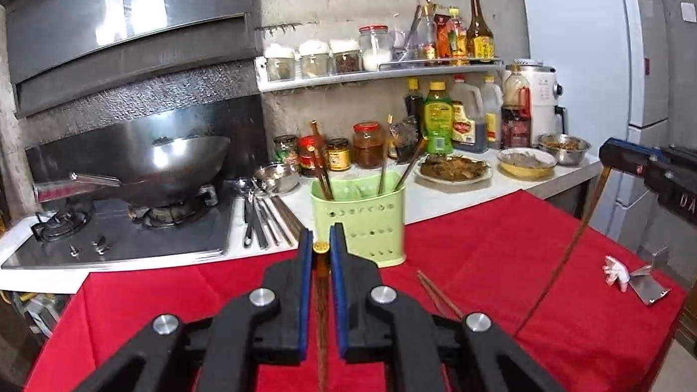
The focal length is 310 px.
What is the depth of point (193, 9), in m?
0.719
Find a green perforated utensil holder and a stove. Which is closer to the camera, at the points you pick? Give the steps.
Green perforated utensil holder: at (372, 220), depth ≈ 43.9 cm
Stove: at (132, 227), depth ≈ 65.9 cm
Depths: 43.9 < 65.9
Answer: green perforated utensil holder
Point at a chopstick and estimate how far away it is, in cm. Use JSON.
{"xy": [430, 287], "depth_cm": 39.7}
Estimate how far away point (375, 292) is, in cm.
7.9
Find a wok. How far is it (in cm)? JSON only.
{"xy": [148, 184], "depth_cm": 53.8}
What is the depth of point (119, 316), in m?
0.370
